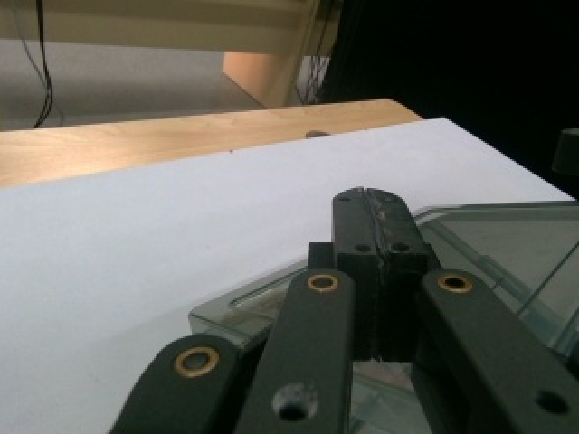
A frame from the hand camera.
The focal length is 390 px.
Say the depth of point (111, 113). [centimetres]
167.3 cm

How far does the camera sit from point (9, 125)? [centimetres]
144.7 cm

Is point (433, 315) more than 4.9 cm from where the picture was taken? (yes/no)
Yes

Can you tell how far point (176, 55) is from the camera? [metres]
2.312 m

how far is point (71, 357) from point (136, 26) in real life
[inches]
56.9 in

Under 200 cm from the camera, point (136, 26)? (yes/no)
Yes

